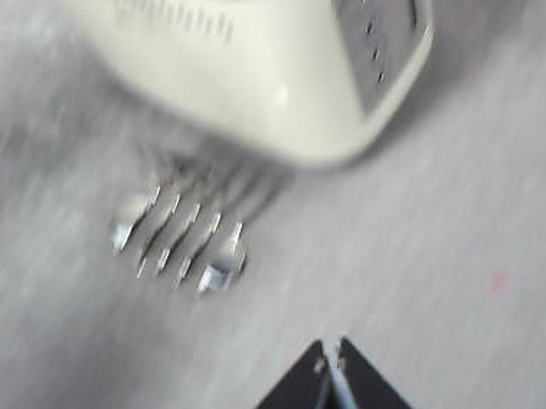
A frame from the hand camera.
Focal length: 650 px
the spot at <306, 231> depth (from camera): 43.9 centimetres.
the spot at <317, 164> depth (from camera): 43.7 centimetres.
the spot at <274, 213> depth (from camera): 45.2 centimetres.
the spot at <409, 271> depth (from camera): 40.5 centimetres.
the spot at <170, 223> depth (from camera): 47.2 centimetres.
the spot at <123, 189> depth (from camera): 49.8 centimetres.
